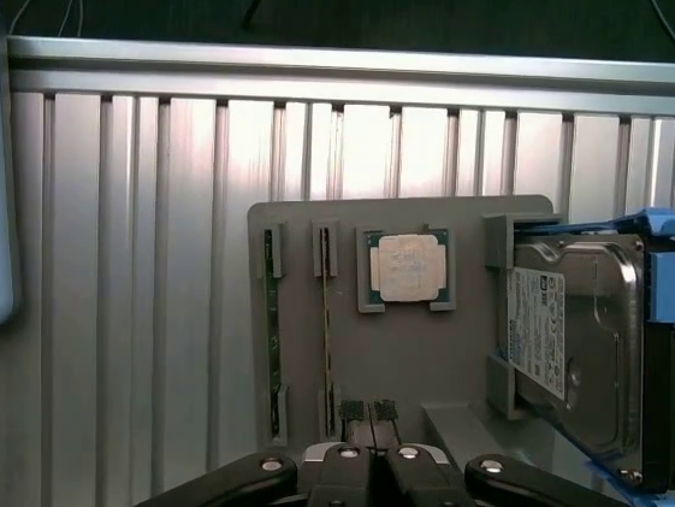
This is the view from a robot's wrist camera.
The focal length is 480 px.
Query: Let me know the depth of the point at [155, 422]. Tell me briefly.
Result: The point at [155, 422] sits 32.9 cm from the camera.
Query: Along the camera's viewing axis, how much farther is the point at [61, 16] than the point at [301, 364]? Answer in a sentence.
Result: The front-to-back separation from the point at [301, 364] back to the point at [61, 16] is 83.2 cm.
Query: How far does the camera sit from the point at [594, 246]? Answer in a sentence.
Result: Relative to the camera, the point at [594, 246] sits at a depth of 20.4 cm.
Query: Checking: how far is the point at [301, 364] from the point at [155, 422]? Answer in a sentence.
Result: The vector from the point at [301, 364] to the point at [155, 422] has a length of 11.3 cm.
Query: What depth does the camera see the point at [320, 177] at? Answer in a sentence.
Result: In this image, the depth of the point at [320, 177] is roughly 32.8 cm.
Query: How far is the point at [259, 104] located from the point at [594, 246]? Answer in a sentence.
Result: The Euclidean distance from the point at [259, 104] to the point at [594, 246] measures 22.9 cm.
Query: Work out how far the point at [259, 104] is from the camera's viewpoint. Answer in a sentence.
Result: The range from the camera to the point at [259, 104] is 32.8 cm.
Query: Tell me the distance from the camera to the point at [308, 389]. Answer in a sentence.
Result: Measured from the camera, the point at [308, 389] is 32.1 cm away.
